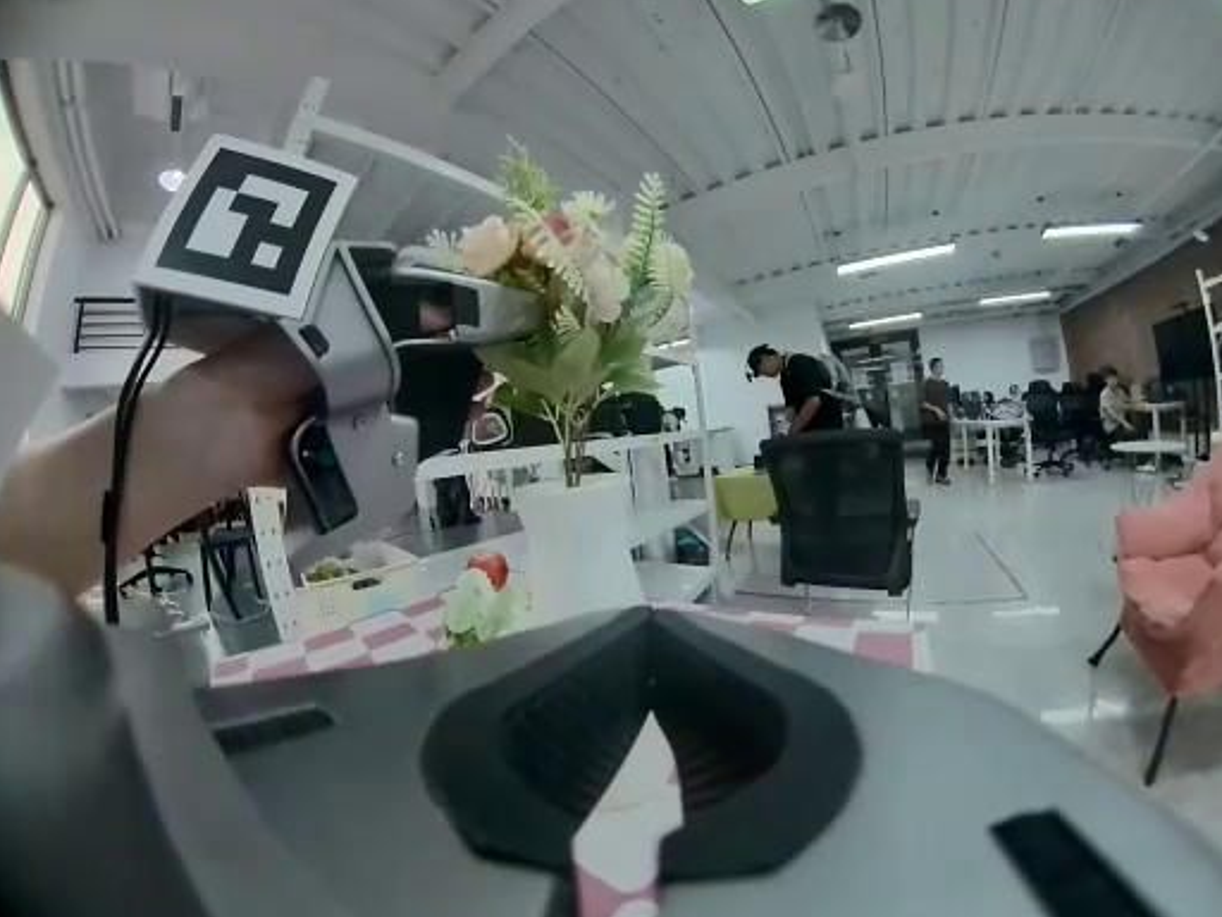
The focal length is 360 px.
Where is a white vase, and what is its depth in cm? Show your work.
Pixel: (578, 531)
Edge pixels: (528, 555), (627, 540)
Apparent span = √((627 − 528)² + (555 − 540)²) = 100 px
Physical span ≈ 6.2 cm
Depth = focal length × physical span / apparent span = 360 × 6.2 / 100 = 22.3 cm
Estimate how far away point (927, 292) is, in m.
4.429
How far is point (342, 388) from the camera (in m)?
0.104
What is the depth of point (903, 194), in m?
2.470
